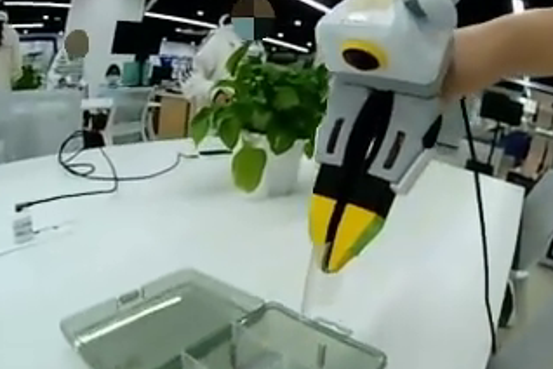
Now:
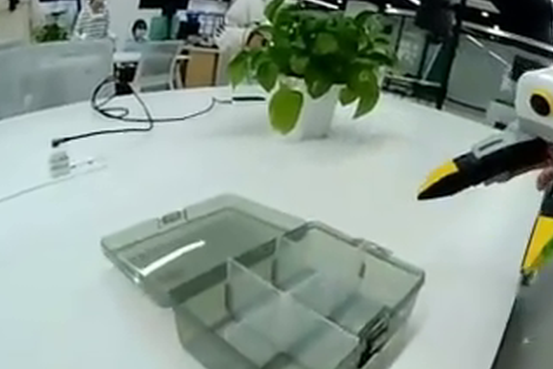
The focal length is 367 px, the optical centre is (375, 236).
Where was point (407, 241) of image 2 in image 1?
[369, 316]
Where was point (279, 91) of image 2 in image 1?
[241, 149]
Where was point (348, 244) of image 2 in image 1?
[307, 326]
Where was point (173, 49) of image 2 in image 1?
[144, 96]
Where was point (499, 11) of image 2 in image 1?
hidden
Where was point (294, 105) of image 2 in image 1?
[257, 163]
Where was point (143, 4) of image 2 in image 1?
[116, 49]
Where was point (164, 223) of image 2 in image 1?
[122, 303]
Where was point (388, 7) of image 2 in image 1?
hidden
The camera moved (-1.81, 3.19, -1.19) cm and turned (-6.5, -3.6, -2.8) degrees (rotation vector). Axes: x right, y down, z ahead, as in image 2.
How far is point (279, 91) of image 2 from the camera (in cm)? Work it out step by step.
Match in image 1: (241, 149)
Lens distortion: too large to triangulate
Depth by eye ≈ 67.4 cm
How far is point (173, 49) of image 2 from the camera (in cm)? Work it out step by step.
Match in image 1: (144, 96)
Lens distortion: too large to triangulate
Depth by eye ≈ 256.0 cm
